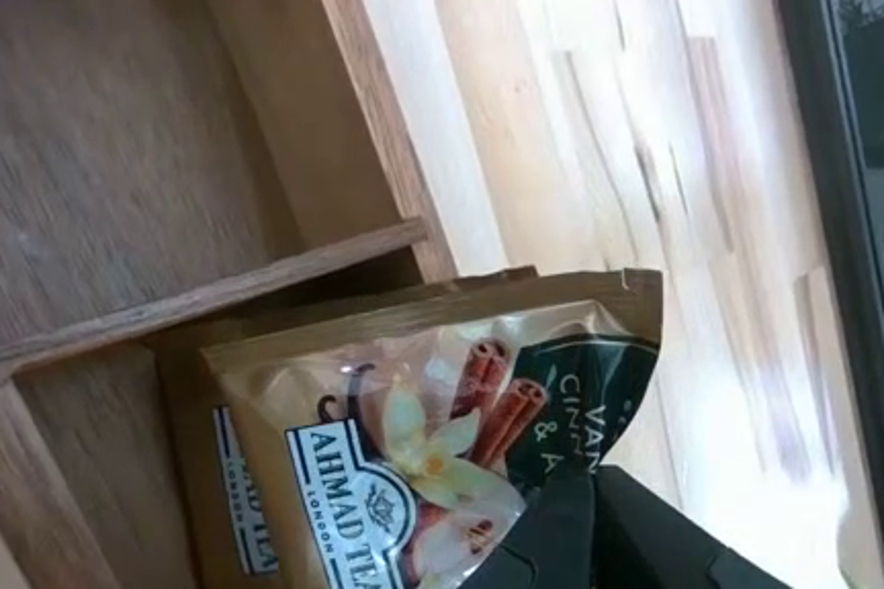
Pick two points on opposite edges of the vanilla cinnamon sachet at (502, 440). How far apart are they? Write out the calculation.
Actual span ≈ 6.3 cm
Opposite edges: (263, 495), (634, 411)
Span in the image = √((634 − 263)² + (495 − 411)²) = 380 px
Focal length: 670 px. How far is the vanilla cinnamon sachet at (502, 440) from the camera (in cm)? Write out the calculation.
Distance from the camera = focal length × actual span / span in the image = 670 × 6.3 / 380 = 11.1 cm
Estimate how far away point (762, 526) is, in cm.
29.4
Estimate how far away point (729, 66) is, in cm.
29.6
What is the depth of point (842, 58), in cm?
33.5
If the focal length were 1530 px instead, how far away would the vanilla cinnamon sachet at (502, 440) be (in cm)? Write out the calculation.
Distance from the camera = focal length × actual span / span in the image = 1530 × 6.3 / 380 = 25.4 cm
